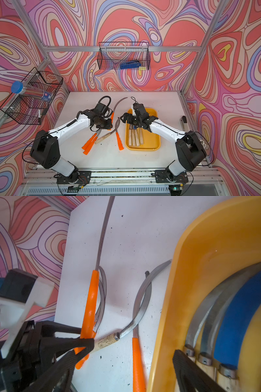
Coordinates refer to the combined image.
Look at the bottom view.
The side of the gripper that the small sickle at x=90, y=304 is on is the left.
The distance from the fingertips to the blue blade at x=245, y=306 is 165 mm.
